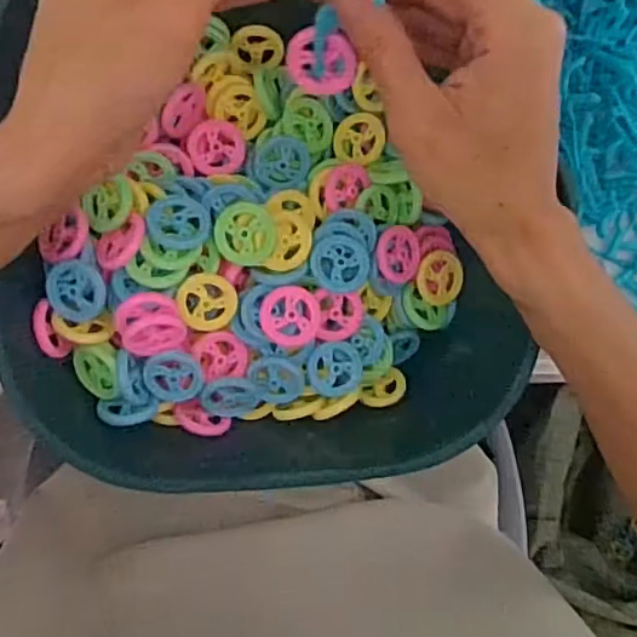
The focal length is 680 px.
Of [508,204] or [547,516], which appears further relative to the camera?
[547,516]

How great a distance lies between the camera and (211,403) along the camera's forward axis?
0.347 metres

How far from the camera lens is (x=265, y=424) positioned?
14.31 inches

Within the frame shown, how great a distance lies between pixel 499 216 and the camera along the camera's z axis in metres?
0.266

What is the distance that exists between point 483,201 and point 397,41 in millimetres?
68

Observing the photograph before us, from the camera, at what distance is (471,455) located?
49.8 centimetres

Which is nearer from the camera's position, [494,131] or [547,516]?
[494,131]

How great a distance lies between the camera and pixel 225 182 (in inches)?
13.52

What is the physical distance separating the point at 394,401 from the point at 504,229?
0.134 meters

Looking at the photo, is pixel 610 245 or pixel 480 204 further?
pixel 610 245

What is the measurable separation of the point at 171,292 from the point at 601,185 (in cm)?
26.0

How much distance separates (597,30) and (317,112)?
17.0 centimetres

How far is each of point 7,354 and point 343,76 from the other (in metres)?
0.189

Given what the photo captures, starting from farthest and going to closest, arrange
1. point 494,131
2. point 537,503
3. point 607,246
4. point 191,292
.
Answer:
point 537,503, point 607,246, point 191,292, point 494,131

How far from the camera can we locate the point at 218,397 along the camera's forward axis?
348 mm

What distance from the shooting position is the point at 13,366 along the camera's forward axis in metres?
0.298

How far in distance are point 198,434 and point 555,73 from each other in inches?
9.17

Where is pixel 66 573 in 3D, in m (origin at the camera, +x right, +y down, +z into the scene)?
(-0.167, 0.169, 0.450)

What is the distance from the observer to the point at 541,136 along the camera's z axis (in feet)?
0.831

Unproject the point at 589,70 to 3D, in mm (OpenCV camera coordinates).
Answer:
(159, -145, 399)

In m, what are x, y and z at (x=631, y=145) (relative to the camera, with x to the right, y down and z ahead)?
(0.181, -0.100, 0.393)

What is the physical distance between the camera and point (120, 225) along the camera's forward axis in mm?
322

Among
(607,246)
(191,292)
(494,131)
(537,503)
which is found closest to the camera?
(494,131)
